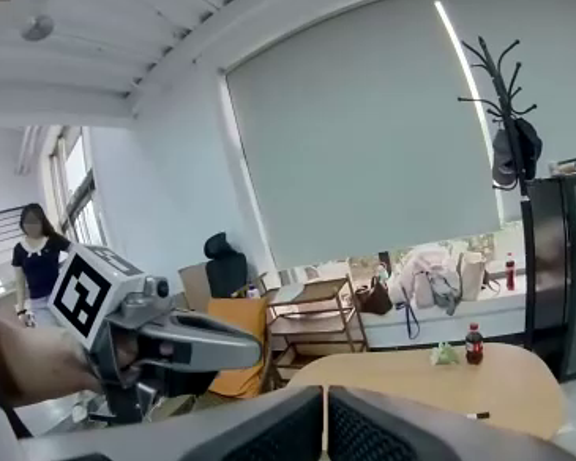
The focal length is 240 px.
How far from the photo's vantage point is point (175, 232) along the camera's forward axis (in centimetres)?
226.5

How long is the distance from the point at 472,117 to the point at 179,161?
229.1 cm

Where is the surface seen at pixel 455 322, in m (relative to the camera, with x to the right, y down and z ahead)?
(1.052, 0.562, 1.195)

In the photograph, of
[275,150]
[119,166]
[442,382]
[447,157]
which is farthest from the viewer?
[119,166]

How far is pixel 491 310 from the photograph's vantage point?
3.529ft

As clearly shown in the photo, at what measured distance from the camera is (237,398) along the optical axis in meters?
0.974

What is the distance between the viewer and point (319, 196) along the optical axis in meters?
1.765

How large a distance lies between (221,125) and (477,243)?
2.159m

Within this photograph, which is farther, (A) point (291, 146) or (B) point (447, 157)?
(A) point (291, 146)

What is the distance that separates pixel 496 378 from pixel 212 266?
1.939 metres

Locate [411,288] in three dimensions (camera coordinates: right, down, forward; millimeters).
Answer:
(797, 361, 1379)

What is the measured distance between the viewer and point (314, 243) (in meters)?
1.840

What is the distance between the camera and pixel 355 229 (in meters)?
1.666

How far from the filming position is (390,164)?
1.491 meters

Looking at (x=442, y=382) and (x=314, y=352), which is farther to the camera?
(x=314, y=352)

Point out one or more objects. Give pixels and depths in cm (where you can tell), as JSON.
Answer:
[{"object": "marker", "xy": [478, 416]}, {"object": "bottle", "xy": [472, 344], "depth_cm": 59.9}]

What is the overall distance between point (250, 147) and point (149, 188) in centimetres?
120.7

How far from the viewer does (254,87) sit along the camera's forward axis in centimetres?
190.1
